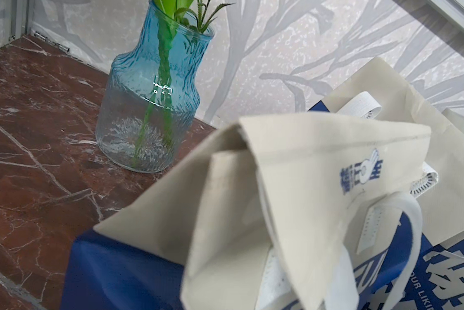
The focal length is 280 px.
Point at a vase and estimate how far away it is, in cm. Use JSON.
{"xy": [150, 102], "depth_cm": 34.0}
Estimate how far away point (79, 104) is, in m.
0.437
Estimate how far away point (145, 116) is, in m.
0.351
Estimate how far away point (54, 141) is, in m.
0.366
